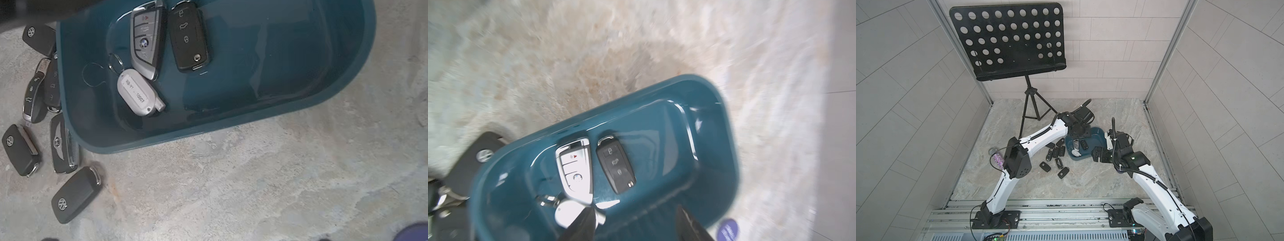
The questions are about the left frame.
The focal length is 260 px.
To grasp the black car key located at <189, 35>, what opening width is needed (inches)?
1.4 in
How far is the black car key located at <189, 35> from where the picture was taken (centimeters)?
25.1 cm
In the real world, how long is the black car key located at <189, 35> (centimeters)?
6.6 cm
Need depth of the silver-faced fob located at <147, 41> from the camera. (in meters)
0.273 m
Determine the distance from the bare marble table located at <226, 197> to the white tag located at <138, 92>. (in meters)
0.129 m
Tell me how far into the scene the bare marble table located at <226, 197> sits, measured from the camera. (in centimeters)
23.8 cm
